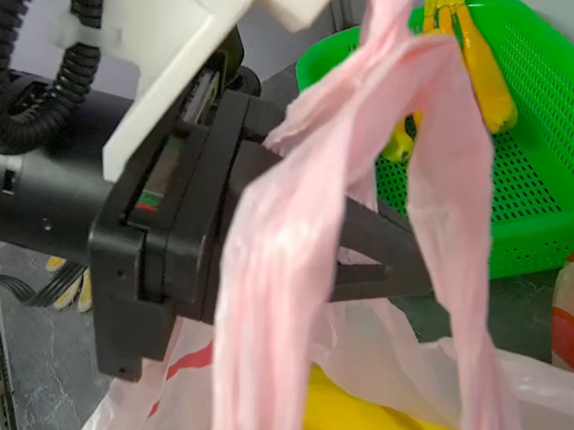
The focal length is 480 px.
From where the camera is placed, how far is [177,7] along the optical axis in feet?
0.35

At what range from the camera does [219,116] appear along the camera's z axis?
0.15 meters

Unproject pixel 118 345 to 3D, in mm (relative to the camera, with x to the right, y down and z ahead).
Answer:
(-46, 33, 127)

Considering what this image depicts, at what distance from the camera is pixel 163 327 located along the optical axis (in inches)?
4.72

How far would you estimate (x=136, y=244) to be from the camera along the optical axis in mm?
109

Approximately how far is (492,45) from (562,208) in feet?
0.72

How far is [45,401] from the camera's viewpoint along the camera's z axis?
0.47 meters

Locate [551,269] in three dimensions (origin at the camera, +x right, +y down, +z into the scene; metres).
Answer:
(0.224, 0.043, 0.445)

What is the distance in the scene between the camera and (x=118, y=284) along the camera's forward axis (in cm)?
11.4

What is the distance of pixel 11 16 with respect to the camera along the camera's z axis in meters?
0.10

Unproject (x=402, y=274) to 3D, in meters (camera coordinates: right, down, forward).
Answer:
(0.032, 0.015, 0.142)

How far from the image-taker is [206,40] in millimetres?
100

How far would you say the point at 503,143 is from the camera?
555 mm
